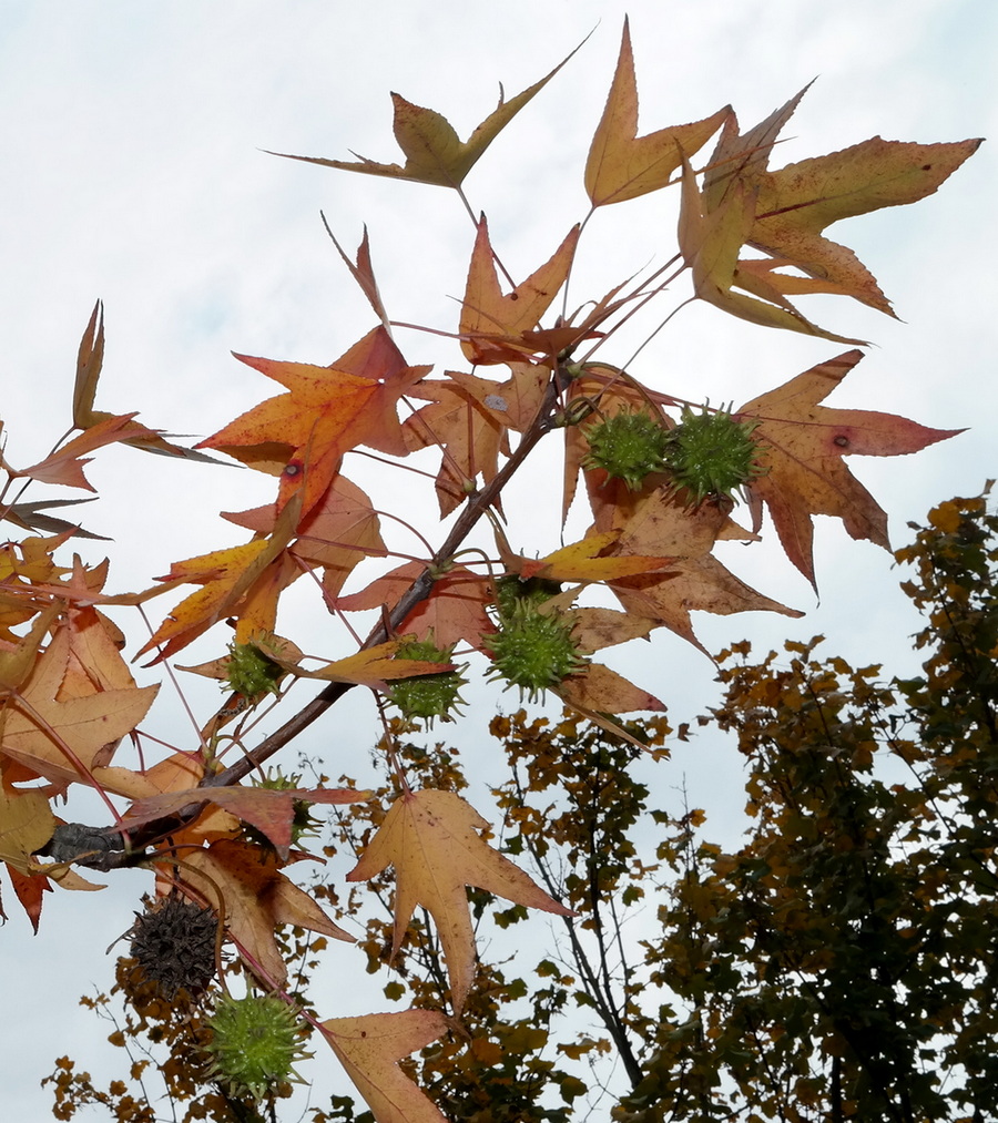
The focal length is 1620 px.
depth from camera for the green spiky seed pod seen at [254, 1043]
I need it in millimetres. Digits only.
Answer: 522
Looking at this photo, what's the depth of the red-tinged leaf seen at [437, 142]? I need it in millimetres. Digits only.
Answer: 523
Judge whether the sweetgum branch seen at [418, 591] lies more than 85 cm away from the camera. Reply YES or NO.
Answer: NO
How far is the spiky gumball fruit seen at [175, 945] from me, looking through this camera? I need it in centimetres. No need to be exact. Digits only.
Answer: 55
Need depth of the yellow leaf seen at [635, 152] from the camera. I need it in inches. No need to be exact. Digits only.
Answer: 21
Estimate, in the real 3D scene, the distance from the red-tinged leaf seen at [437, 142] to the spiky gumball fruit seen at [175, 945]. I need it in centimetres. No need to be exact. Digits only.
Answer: 28
